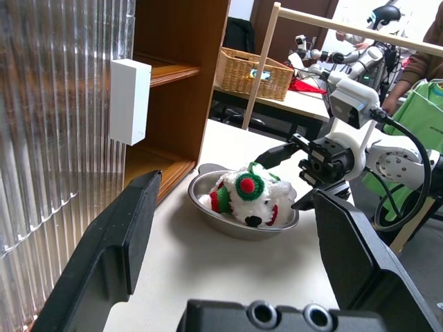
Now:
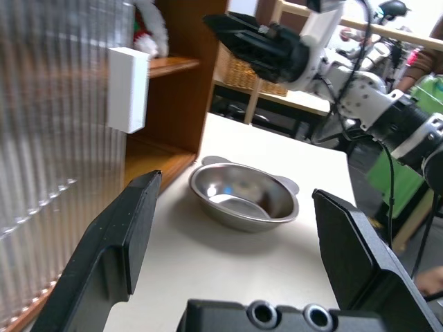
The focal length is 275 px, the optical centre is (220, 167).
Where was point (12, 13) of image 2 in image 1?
[16, 29]
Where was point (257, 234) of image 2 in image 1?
[258, 243]
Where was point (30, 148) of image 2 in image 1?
[31, 163]
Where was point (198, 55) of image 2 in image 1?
[198, 63]
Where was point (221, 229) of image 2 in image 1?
[222, 238]
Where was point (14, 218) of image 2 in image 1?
[15, 235]
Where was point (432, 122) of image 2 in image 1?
moved
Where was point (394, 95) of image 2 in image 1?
moved
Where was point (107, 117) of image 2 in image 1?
[109, 129]
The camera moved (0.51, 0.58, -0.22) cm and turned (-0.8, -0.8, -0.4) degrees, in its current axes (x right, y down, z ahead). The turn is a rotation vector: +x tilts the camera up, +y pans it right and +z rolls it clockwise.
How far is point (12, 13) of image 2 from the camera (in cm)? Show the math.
Match in image 1: (16, 29)
Lens distortion: small
Corrected for the turn = (16, 29) rotated by (0.8, 0.8, 0.4) degrees = (21, 24)
Parallax in y = 24 - 13 = 11 px
Pixels from centre = 24 - 167 = -143 px
Depth = (focal length · move down - pixels from centre · move ahead) / parallax = (275 · 0.58 - (-143) · (-0.22)) / 11 = (159.5 - 31.46) / 11 = 128.04 / 11 = 11.6 cm
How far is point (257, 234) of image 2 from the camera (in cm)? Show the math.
Match in image 1: (258, 243)
Lens distortion: small
Corrected for the turn = (258, 243) rotated by (0.8, 0.8, 0.4) degrees = (261, 239)
Parallax in y = 239 - 234 = 5 px, too small to triangulate
Depth by eye ≈ 34.6 cm
